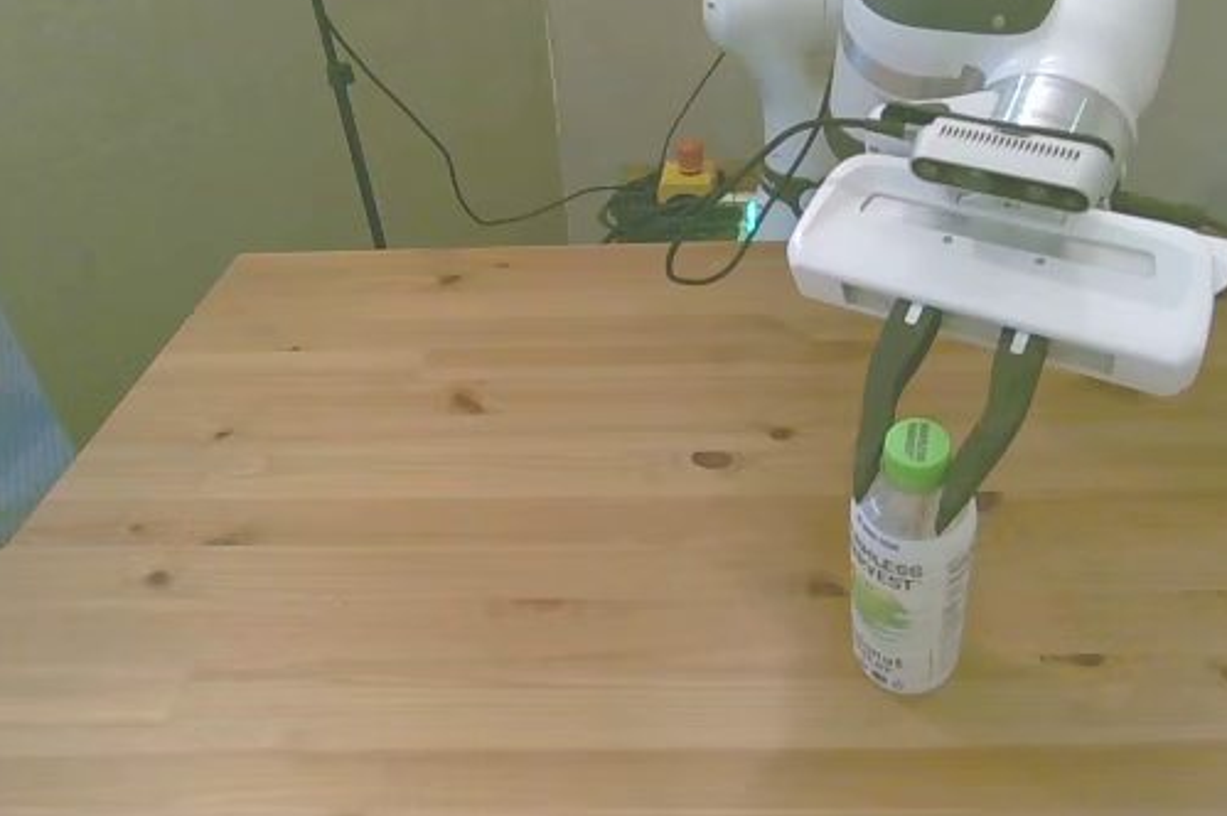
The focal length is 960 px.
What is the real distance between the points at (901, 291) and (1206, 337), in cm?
13.2
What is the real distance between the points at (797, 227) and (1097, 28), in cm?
17.9
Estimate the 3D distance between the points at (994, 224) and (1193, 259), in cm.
8.8
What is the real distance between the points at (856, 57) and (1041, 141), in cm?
12.7
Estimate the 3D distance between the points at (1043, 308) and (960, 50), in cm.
15.0
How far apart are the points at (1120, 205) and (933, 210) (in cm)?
8.8
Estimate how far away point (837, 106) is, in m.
0.601
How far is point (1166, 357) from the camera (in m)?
0.414
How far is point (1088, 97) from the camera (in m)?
0.468
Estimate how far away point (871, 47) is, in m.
0.526
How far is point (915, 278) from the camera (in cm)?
46.9
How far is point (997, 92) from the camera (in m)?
0.490
